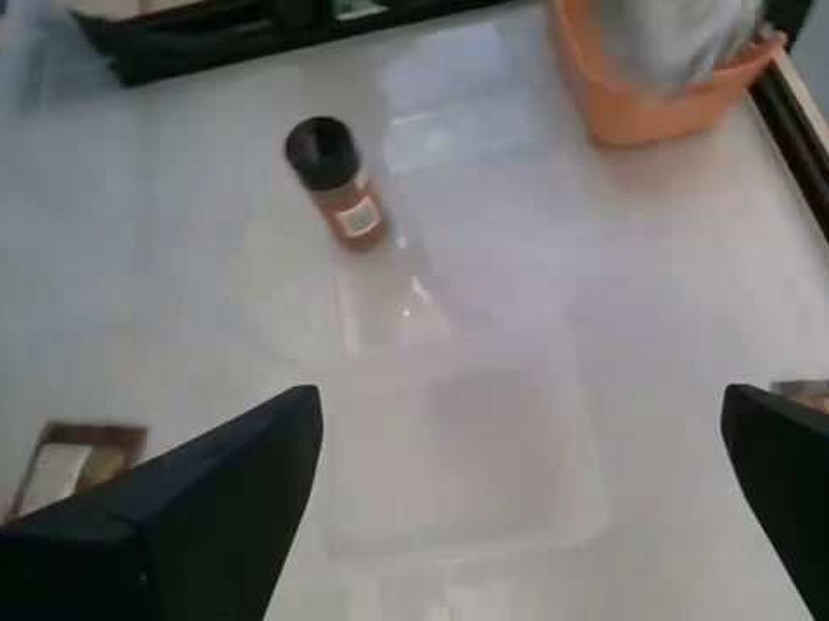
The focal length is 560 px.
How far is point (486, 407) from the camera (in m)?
0.386
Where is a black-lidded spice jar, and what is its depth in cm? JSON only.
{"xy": [320, 149], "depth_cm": 35.2}
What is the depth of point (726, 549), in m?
0.340
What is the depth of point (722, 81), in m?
0.389
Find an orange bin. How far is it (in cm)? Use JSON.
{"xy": [634, 114], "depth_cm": 40.9}
